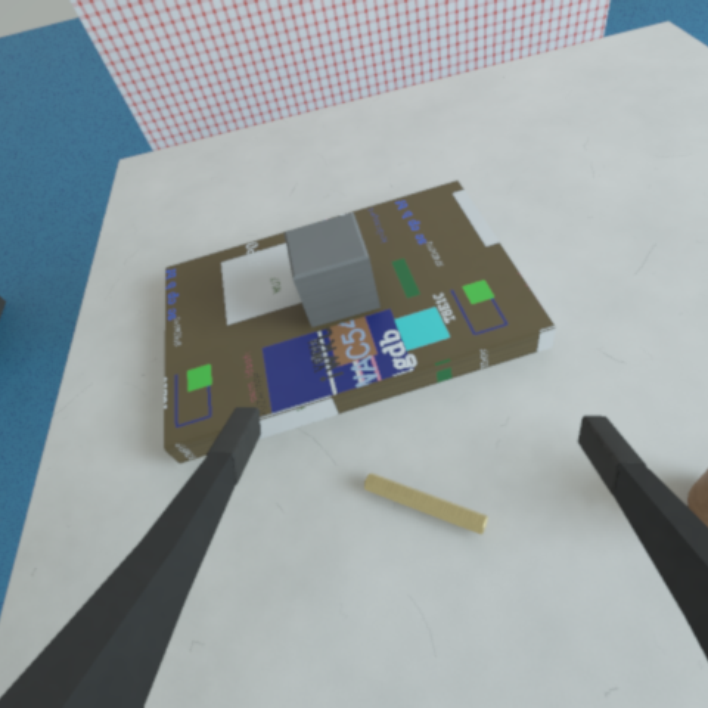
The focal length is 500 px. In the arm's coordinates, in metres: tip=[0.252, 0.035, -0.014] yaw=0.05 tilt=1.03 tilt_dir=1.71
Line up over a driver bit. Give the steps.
Driver bit: pixel (427, 503)
Going straight down, the gripper lands at: (433, 506)
Error right in the image ≈ -0.003 m
Error up in the image ≈ 0.002 m
Image right, in the arm's axes = (cos(yaw), sin(yaw)) = (cos(0.05), sin(0.05)) = (0.999, 0.050)
Image up, in the arm's axes = (-sin(yaw), cos(yaw)) = (-0.050, 0.999)
Move = error right × image right + error up × image up = -0.003 × (0.999, 0.050) + 0.002 × (-0.050, 0.999) = (-0.003, 0.002) m
Goal = tip + move = (0.252, 0.035) + (-0.003, 0.002) = (0.249, 0.037) m
Length of the move = √((-0.003)² + 0.002²) = 0.004 m
Lined up to begin with (within 0.02 m)? 0.004 < 0.02, so yes
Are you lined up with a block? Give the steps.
Block: pixel (331, 269)
Going straight down, the gripper lands at: (433, 506)
Error right in the image ≈ -0.043 m
Error up in the image ≈ 0.103 m
Image right, in the arm's axes = (cos(yaw), sin(yaw)) = (cos(0.05), sin(0.05)) = (0.999, 0.050)
Image up, in the arm's axes = (-sin(yaw), cos(yaw)) = (-0.050, 0.999)
Move = error right × image right + error up × image up = -0.043 × (0.999, 0.050) + 0.103 × (-0.050, 0.999) = (-0.048, 0.101) m
Goal = tip + move = (0.252, 0.035) + (-0.048, 0.101) = (0.204, 0.136) m
Length of the move = √((-0.048)² + 0.101²) = 0.112 m
Lined up (within 0.02 m)? 0.112 ≥ 0.02, so no
